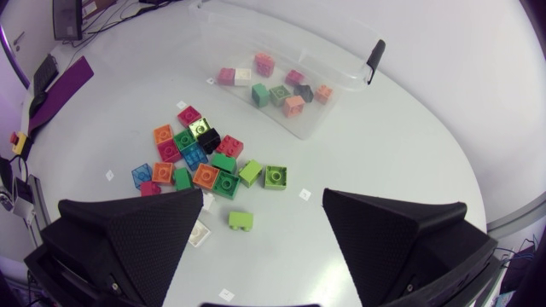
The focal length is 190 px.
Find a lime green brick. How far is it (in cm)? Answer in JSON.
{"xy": [241, 218], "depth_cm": 23.6}
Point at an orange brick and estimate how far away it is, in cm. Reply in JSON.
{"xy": [206, 176], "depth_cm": 27.5}
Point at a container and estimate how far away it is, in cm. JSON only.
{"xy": [319, 43], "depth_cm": 32.8}
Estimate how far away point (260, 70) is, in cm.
26.1
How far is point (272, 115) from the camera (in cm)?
34.1
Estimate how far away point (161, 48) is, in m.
0.448
